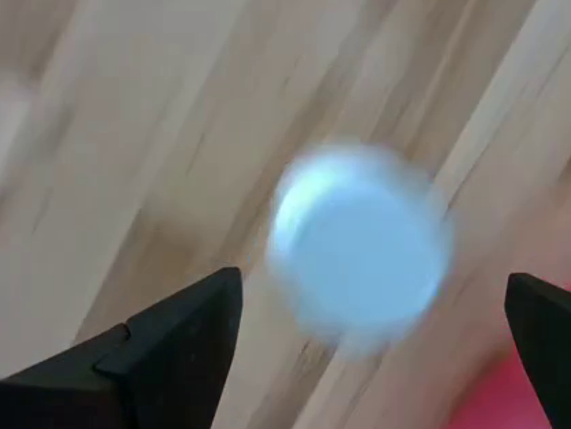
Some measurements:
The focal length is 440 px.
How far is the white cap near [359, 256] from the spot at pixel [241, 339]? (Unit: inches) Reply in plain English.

The direct distance between the white cap near [359, 256] and the spot at pixel [241, 339] works out to 4 inches.

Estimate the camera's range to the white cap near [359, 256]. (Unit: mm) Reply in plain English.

The z-distance from the camera to the white cap near [359, 256] is 91 millimeters.

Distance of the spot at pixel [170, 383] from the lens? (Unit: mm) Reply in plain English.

The z-distance from the camera to the spot at pixel [170, 383] is 73 millimeters.

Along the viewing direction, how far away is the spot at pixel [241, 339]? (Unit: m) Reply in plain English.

The camera is separated from the spot at pixel [241, 339] by 0.17 meters.

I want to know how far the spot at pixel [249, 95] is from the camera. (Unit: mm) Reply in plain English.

Measured from the camera, the spot at pixel [249, 95] is 153 millimeters away.

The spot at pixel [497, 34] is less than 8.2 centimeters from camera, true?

no

